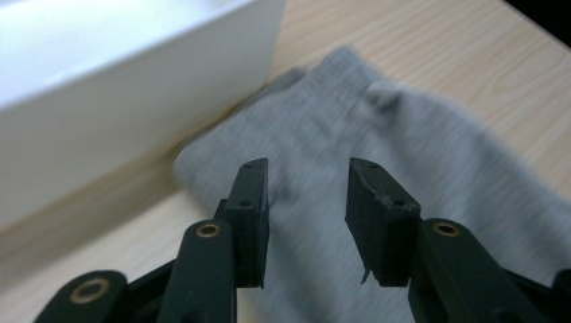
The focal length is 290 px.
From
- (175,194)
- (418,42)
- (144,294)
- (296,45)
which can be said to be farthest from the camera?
(418,42)

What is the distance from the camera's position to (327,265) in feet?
0.574

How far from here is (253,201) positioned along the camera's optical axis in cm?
7.7

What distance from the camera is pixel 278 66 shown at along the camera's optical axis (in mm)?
248

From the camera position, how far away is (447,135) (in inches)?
8.74

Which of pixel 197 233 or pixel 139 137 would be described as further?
pixel 139 137

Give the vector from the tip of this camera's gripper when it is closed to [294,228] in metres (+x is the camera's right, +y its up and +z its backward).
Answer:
(-0.004, -0.035, -0.072)

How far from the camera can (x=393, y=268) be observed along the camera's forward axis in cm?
7.5

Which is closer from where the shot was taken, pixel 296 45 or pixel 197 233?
pixel 197 233

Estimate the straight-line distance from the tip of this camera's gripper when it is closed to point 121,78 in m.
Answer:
0.091

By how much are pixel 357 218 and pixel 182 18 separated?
0.815 feet

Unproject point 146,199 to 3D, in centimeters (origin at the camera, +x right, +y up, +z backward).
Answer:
(-8.9, -2.4, -18.5)

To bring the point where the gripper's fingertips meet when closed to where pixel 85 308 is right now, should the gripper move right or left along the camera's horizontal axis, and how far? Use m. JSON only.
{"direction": "left", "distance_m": 0.045}

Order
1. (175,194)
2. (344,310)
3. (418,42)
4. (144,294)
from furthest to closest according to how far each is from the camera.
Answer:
(418,42) → (175,194) → (344,310) → (144,294)

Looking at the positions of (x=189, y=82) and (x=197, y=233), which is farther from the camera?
(x=189, y=82)

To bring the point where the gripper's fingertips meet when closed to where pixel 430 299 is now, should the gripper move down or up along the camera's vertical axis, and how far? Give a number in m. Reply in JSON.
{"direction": "down", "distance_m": 0.024}

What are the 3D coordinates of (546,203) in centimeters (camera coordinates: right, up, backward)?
(19.7, -3.2, -22.0)

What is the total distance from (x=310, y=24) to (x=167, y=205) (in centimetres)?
20.7

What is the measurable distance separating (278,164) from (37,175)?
131 mm

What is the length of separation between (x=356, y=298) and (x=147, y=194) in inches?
5.66

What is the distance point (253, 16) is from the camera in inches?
5.87

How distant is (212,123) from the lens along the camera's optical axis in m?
0.218

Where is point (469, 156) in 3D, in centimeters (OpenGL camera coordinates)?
(13.9, 0.4, -22.0)

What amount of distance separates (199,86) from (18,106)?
83 millimetres

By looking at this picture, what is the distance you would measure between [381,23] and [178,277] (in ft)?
1.010

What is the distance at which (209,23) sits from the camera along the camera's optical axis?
132mm

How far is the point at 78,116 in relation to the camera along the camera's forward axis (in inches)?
4.94
